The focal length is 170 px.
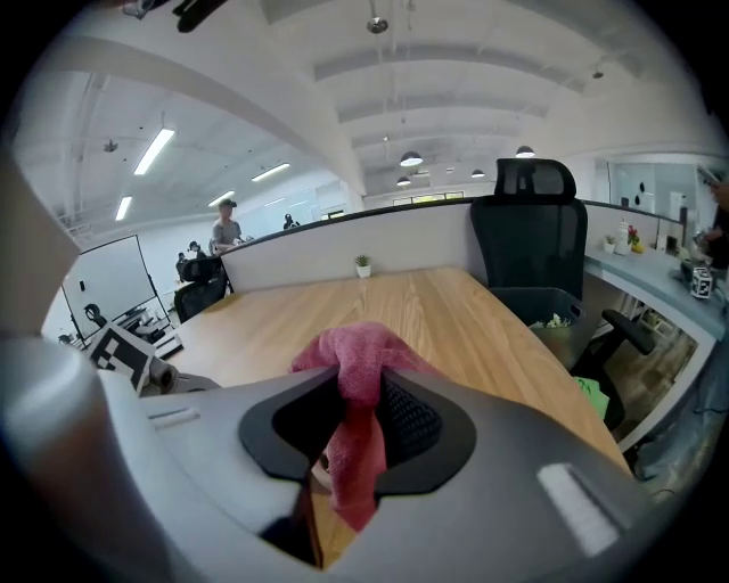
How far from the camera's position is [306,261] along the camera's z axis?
0.767m

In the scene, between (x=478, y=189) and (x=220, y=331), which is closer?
(x=220, y=331)

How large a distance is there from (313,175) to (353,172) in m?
1.204

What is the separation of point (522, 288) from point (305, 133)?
2.711 metres

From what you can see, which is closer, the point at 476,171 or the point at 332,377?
the point at 332,377

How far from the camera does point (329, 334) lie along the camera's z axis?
0.366 feet

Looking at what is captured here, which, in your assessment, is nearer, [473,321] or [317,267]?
[473,321]

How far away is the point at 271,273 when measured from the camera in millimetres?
826

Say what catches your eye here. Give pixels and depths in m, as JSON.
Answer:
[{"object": "cloth", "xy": [359, 375], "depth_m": 0.089}]

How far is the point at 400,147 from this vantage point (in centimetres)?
452.4

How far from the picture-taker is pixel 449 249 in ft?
2.146

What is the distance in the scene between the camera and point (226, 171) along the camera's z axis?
12.341ft

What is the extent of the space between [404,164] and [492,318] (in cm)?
421.9

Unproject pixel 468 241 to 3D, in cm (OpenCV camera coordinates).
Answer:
(43.0, -18.2, 62.7)

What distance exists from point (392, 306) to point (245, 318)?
0.509 metres

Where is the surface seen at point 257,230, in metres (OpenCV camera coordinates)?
(-3.606, -1.923, 5.224)

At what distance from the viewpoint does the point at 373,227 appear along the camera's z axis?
67.1 centimetres

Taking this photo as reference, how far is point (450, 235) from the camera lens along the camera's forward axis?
632mm
